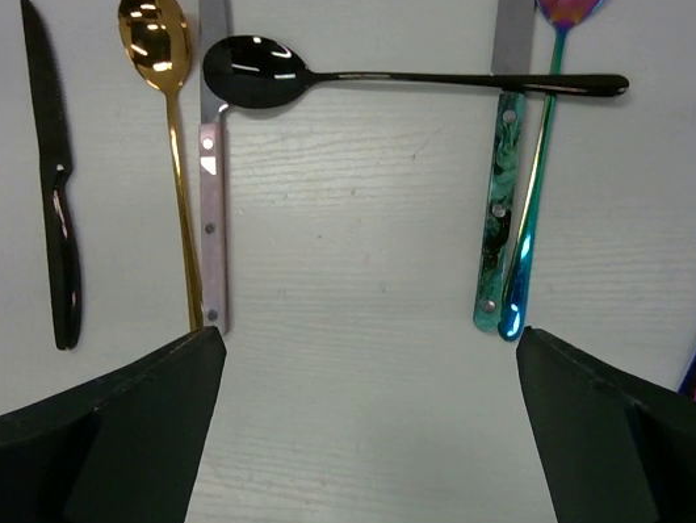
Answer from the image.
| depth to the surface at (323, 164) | 27 cm |
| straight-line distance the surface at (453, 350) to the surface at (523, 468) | 6 cm |
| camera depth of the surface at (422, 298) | 25 cm |
